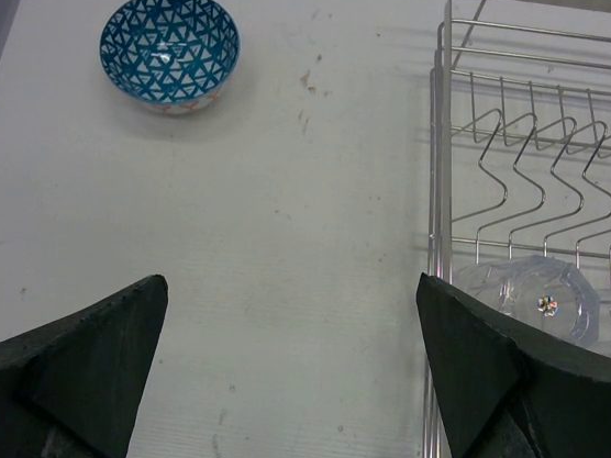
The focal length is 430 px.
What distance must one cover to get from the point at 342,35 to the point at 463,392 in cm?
41.5

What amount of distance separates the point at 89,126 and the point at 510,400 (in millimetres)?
418

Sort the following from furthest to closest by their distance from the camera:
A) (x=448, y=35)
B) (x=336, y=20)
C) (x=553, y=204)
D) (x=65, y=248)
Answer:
(x=336, y=20)
(x=553, y=204)
(x=65, y=248)
(x=448, y=35)

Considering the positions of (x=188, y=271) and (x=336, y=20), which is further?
(x=336, y=20)

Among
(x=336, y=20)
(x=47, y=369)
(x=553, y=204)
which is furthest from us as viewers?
(x=336, y=20)

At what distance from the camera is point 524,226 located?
39.3cm

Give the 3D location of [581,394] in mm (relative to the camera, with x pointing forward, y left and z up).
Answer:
(65, -43, -26)

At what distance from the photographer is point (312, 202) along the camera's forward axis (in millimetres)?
391

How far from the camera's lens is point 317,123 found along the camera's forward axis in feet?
1.359

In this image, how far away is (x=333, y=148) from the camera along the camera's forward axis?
408 mm

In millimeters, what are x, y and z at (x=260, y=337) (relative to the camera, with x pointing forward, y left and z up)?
(355, 37, -90)

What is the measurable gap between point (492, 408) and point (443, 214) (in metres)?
0.219

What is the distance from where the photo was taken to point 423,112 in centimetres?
42.4

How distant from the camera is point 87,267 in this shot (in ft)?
1.192

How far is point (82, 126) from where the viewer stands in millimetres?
400

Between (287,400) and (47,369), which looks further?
(287,400)

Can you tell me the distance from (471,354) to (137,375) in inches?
3.62

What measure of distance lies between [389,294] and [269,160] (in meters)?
0.163

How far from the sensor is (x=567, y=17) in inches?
18.43

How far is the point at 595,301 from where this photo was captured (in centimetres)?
26.4

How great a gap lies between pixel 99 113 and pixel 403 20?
323 millimetres

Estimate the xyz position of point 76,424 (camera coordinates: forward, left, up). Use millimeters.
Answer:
(90, 49, -41)

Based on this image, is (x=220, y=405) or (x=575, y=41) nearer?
(x=220, y=405)
